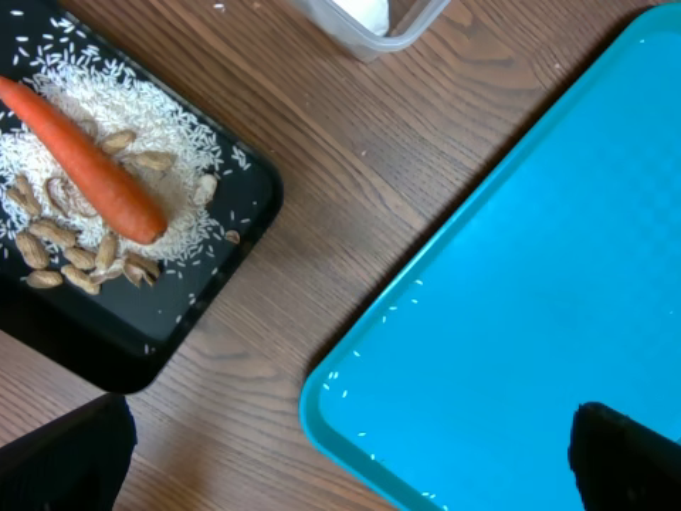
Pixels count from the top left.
sideways move to the black tray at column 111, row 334 = Left 17 cm
L/R offset from the fingertips to the carrot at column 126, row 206 = Left 14 cm
the carrot distance from viewpoint = 28 cm
